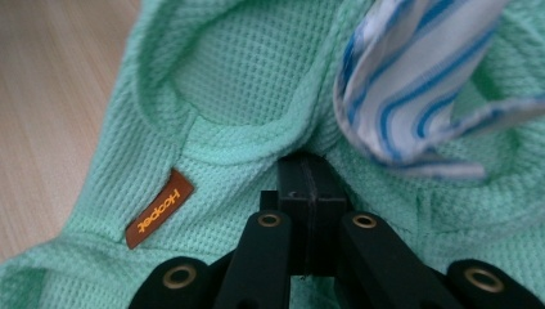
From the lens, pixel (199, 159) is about 12.3 centimeters away.
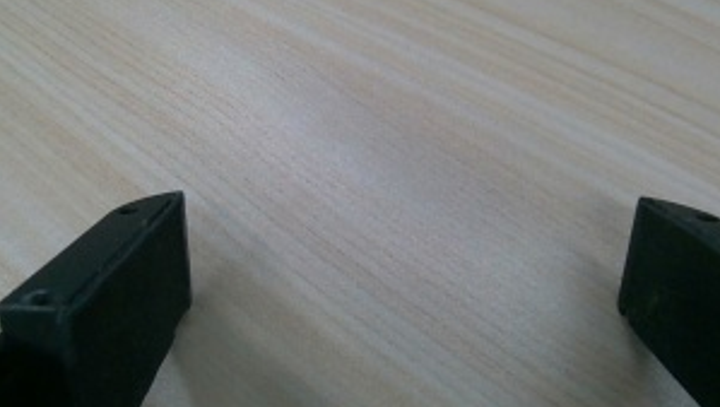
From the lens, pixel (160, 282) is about 7.3 centimeters away.
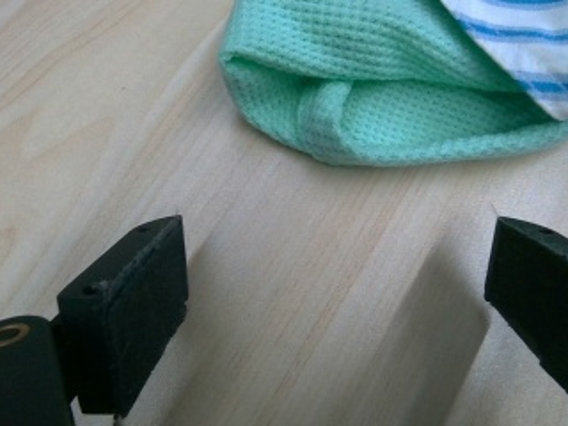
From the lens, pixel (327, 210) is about 11.2 centimeters away.
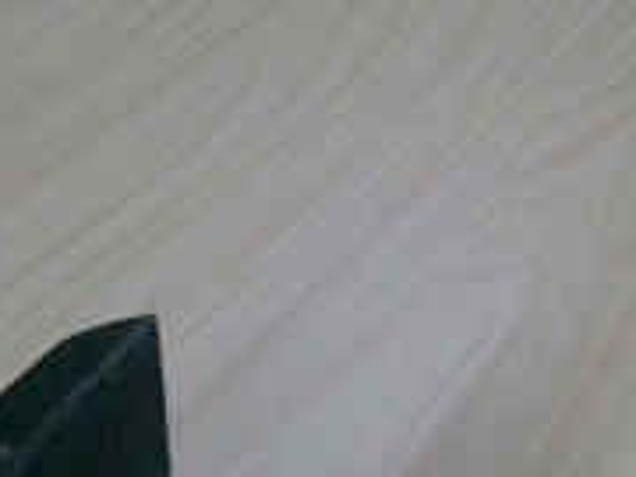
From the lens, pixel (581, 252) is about 26.6 centimeters away.
